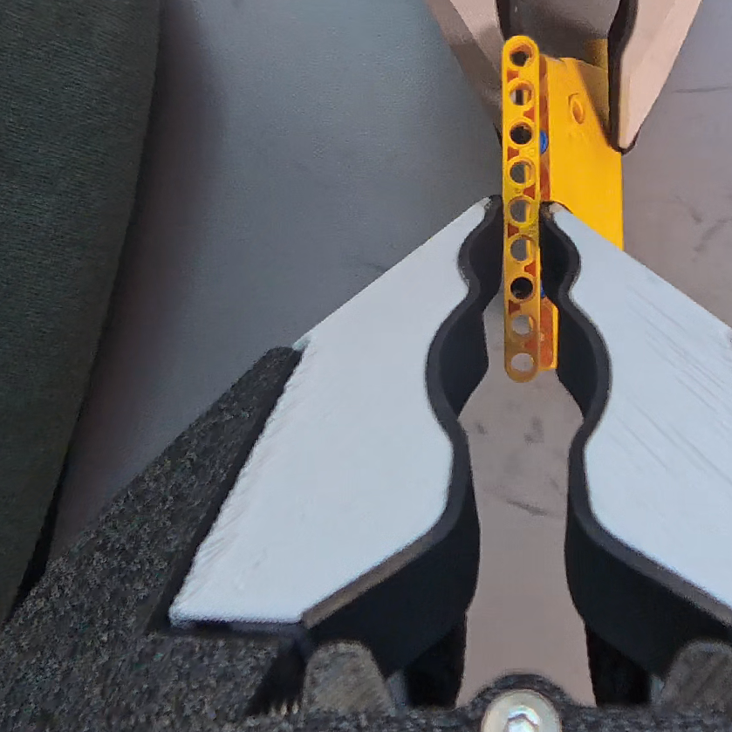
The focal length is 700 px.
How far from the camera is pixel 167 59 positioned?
8.11 inches

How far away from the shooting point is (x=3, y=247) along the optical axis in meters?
0.17

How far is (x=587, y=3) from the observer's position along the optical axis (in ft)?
0.59

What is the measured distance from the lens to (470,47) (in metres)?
0.15

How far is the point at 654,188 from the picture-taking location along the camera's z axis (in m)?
0.17

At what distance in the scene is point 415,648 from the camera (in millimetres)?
79

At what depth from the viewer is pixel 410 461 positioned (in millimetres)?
81
